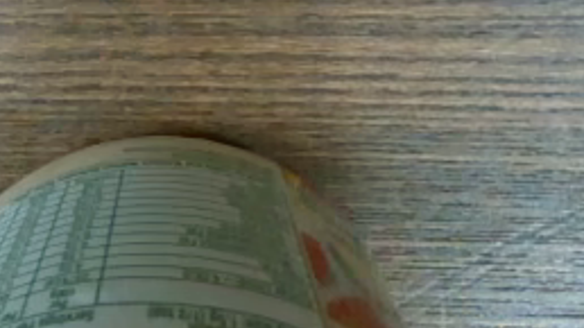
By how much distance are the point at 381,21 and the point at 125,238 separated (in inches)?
1.89

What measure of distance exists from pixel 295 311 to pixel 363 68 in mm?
43

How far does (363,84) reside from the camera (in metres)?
0.107

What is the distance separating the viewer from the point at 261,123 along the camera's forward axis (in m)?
0.107

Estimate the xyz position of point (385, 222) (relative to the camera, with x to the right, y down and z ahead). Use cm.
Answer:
(1.4, 0.9, 11.6)

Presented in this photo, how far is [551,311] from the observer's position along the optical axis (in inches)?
4.96

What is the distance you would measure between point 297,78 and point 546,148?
3.8cm

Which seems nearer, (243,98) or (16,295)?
(16,295)

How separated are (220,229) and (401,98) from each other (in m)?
0.039

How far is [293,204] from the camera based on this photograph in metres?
0.096

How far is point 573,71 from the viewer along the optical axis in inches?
4.33

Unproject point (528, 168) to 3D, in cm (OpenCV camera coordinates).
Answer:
(3.4, 0.0, 11.5)

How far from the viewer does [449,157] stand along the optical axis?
4.44 inches

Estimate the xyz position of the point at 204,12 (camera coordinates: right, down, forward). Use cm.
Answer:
(-1.2, -2.1, 9.9)

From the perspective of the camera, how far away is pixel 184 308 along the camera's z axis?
69mm

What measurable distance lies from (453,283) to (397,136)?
1.06 inches

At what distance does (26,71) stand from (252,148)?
34 mm

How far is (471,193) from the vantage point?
116 mm

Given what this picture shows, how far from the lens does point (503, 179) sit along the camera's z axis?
11.6 cm
